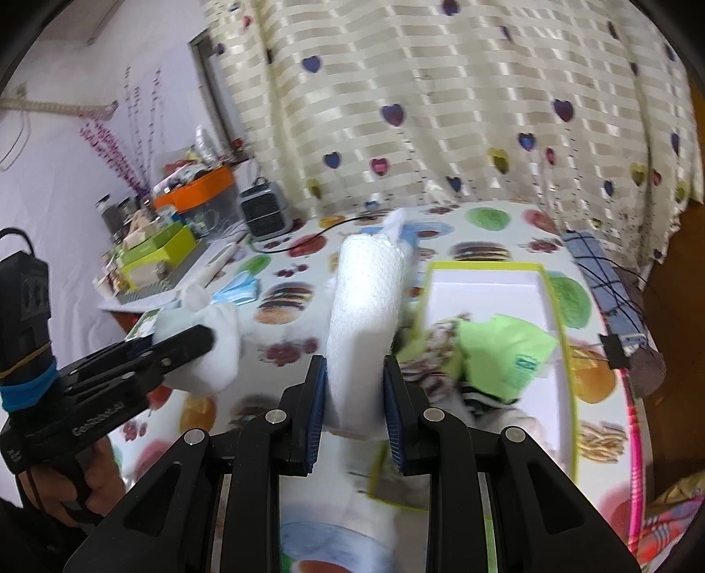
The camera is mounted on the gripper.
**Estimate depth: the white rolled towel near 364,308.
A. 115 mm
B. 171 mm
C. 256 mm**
A

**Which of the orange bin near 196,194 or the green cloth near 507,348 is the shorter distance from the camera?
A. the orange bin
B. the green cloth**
B

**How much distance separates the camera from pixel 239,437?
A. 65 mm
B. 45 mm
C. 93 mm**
A

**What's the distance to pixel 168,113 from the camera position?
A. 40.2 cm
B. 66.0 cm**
B

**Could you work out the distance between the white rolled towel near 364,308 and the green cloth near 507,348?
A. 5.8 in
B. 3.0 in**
A

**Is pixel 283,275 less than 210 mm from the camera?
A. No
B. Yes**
A

